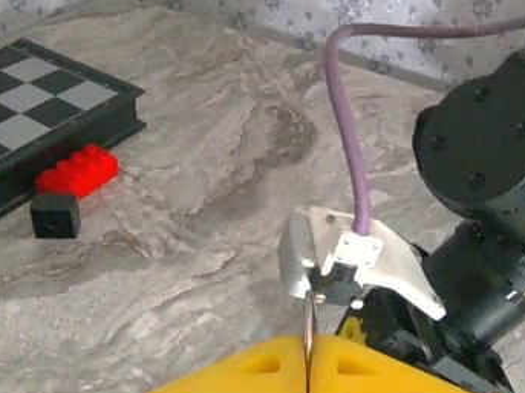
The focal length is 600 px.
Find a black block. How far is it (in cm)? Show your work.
Position in the image: (55, 219)
Opposite edges: (31, 215), (78, 215)
Span in pixels = 78 - 31 = 47 px
Actual span ≈ 3.5 cm
Distance = focal length · actual span / span in pixels = 600 · 3.5 / 47 = 44.7 cm
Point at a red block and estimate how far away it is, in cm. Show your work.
Position in the image: (91, 168)
Opposite edges: (67, 160), (89, 193)
Span in pixels = √((89 - 67)² + (193 - 160)²) = 40 px
Actual span ≈ 3.4 cm
Distance = focal length · actual span / span in pixels = 600 · 3.4 / 40 = 51.0 cm
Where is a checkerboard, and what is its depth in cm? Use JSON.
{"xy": [19, 104], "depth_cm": 54.9}
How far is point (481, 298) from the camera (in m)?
0.293
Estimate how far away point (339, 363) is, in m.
0.081
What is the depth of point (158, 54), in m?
0.741
